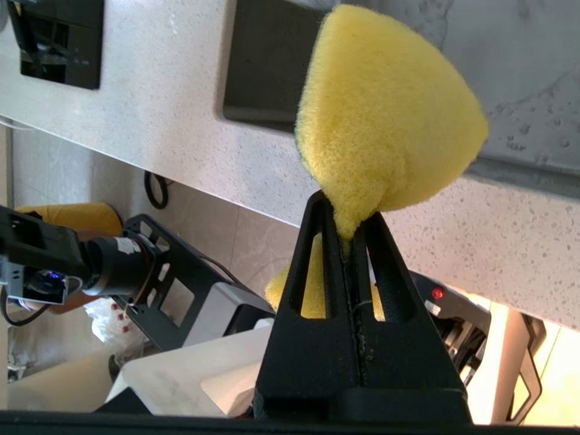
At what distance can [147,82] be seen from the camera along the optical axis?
0.606m

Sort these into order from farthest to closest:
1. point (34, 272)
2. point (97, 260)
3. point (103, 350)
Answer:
point (103, 350) > point (97, 260) > point (34, 272)

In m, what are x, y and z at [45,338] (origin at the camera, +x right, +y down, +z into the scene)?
(-1.758, 0.866, 2.838)

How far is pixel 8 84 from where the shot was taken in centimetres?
90.4

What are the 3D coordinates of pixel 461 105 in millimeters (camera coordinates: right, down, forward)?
(50, -33, 112)

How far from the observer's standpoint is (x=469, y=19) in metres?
0.522

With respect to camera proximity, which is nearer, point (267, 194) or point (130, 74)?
point (267, 194)

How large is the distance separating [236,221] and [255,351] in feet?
4.321

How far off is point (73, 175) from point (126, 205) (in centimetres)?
62.1

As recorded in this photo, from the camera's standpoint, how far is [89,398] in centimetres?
180.9

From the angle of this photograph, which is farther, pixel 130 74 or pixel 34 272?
pixel 130 74

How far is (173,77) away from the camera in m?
0.571

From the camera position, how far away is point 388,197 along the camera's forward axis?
111 millimetres

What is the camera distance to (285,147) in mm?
459

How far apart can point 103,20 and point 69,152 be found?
2140 mm

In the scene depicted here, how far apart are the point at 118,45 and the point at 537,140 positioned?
2.108ft

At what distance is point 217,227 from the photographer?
1.781 metres

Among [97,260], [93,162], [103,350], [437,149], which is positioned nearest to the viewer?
[437,149]

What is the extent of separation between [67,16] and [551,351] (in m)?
1.388

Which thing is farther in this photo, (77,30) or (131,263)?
(77,30)

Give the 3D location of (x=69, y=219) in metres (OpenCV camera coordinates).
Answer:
(-1.120, 0.011, 2.009)

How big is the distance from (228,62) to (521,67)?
0.380 m

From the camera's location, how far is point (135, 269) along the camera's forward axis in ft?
1.934
